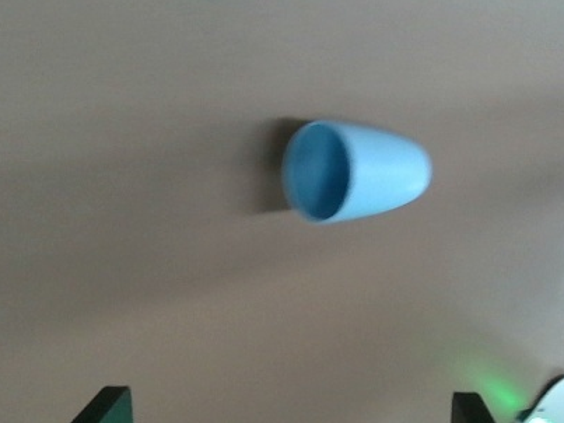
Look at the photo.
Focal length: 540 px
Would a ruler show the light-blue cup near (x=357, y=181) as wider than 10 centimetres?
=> Nope
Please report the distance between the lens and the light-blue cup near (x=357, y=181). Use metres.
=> Roughly 0.391 metres from the viewpoint.
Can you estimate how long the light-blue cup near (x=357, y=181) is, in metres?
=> My estimate is 0.124 metres.
